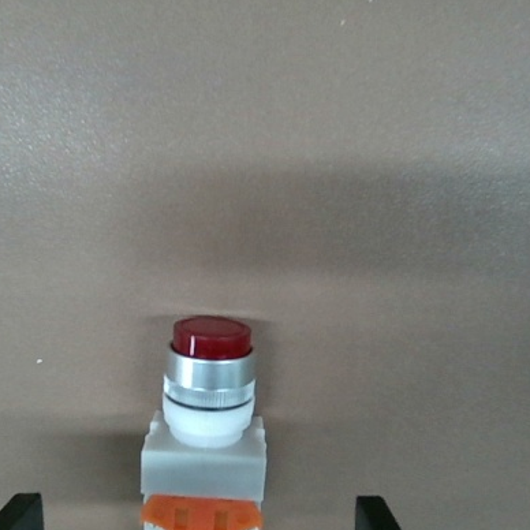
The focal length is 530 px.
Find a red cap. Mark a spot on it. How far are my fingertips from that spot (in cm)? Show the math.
Where the fingertips would meet: pixel (199, 525), depth ≈ 16.4 cm
Red cap: pixel (202, 336), depth ≈ 15.0 cm
Forward = object depth - fingertip depth = 15.0 - 16.4 = -1.4 cm
Right of the fingertips ≈ 0.2 cm
Down from the fingertips ≈ -5.9 cm
Distance = √(forward² + right² + down²) = √((-1.4)² + 0.2² + (-5.9)²) = 6.1 cm
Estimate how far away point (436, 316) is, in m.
0.174
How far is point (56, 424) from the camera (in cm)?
18.0
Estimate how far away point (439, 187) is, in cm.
16.3
